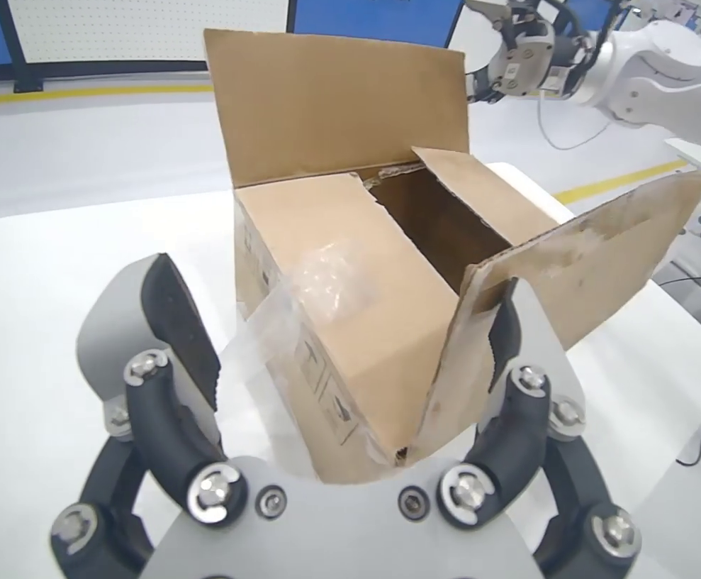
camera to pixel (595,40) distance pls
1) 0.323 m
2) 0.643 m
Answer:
1
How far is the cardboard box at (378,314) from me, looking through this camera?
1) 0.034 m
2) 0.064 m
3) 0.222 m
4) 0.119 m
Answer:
3
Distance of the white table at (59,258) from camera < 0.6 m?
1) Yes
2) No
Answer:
1
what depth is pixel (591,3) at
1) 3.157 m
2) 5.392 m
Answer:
1
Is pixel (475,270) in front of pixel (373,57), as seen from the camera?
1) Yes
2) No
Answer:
1
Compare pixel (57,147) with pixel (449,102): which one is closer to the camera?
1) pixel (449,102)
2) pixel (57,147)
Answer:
1
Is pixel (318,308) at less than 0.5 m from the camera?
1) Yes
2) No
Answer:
1
